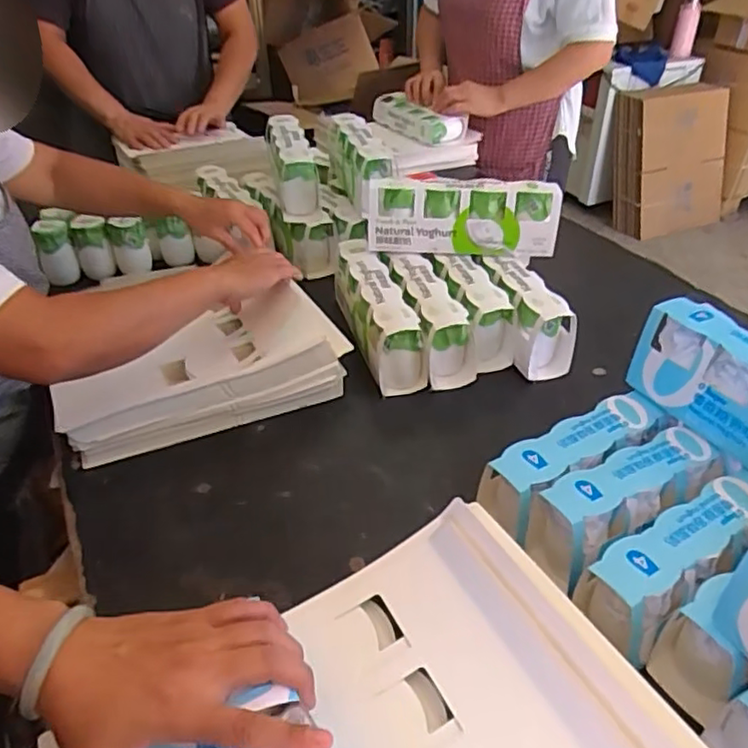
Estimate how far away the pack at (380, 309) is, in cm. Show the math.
Endpoints: (344, 242), (419, 391)
Physical span ≈ 23.7 cm
Span in the image = √((419 − 344)² + (391 − 242)²) = 167 px
Focal length ≈ 640 px
Depth = focal length × physical span ÷ span in the image = 640 × 23.7 ÷ 167 = 90.8 cm
